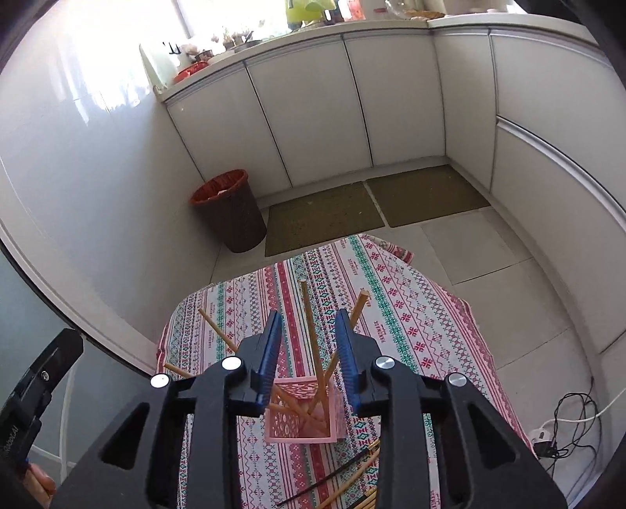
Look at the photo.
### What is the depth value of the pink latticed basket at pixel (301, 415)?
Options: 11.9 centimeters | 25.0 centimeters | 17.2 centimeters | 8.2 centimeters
25.0 centimeters

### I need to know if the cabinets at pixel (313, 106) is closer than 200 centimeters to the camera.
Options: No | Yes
Yes

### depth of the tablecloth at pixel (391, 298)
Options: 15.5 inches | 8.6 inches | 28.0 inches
15.5 inches

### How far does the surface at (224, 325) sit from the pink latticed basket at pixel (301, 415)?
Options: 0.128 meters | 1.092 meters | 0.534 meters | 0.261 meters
0.261 meters

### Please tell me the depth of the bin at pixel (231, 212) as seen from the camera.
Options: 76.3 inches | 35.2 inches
35.2 inches

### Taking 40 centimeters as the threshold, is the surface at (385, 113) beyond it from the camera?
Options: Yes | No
Yes

